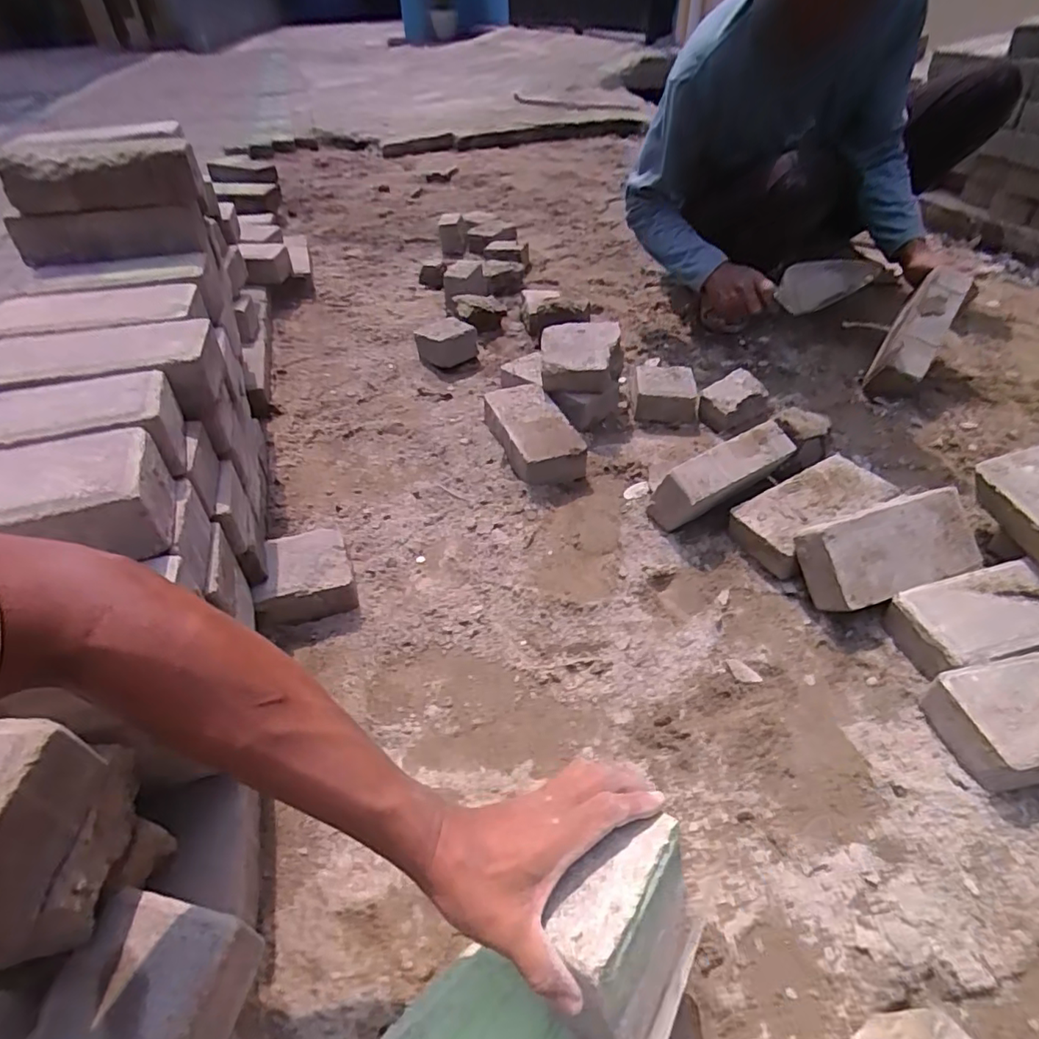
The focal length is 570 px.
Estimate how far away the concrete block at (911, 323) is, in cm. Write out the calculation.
Endpoints: (954, 268), (877, 396)
Actual size ≈ 26.1 cm
Size in pixels = √((954 − 877)² + (396 − 268)²) = 149 px
Distance from the camera = focal length × actual size / size in pixels = 570 × 26.1 / 149 = 99.8 cm
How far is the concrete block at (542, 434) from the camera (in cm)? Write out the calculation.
Endpoints: (510, 387), (565, 484)
Actual size ≈ 18.9 cm
Size in pixels = √((565 − 510)² + (484 − 387)²) = 112 px
Distance from the camera = focal length × actual size / size in pixels = 570 × 18.9 / 112 = 96.2 cm
